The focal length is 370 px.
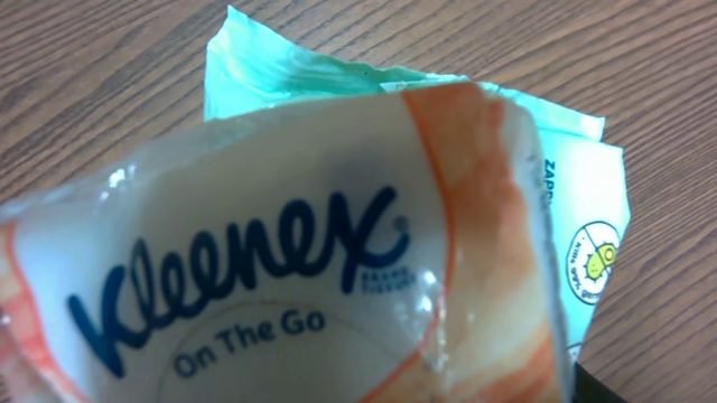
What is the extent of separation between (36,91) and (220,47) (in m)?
0.11

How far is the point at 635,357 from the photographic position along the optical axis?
0.25 metres

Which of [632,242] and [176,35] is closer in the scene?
[176,35]

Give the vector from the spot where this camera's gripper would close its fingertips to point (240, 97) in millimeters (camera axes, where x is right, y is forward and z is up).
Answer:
(-70, 120, 96)

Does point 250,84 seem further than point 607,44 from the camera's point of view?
No

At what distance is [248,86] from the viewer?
0.22m

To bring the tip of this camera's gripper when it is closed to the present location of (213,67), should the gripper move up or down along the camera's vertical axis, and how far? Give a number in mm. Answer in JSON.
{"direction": "up", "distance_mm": 116}

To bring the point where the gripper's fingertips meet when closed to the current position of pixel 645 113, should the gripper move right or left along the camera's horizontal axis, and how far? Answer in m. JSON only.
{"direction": "right", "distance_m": 0.194}

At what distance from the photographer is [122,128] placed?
8.53 inches

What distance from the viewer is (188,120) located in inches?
8.64

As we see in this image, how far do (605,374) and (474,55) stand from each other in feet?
0.77

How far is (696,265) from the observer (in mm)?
251

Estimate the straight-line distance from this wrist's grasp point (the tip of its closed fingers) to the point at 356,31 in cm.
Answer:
19.2

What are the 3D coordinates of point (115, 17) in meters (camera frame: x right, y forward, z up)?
(-0.145, 0.214, 0.111)

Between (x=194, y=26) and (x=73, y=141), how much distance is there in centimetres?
10.0

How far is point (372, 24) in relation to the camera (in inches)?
8.91

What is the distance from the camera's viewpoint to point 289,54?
222 mm

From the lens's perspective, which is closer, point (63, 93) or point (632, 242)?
point (63, 93)

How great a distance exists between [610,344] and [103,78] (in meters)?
0.37

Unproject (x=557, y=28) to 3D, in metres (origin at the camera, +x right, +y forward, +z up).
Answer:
(0.129, 0.236, 0.115)

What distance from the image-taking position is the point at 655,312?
0.820ft

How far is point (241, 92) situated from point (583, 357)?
0.932 ft

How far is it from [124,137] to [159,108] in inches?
1.07

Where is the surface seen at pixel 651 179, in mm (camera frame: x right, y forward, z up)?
(198, 245, 16)

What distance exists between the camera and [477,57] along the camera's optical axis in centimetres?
23.2
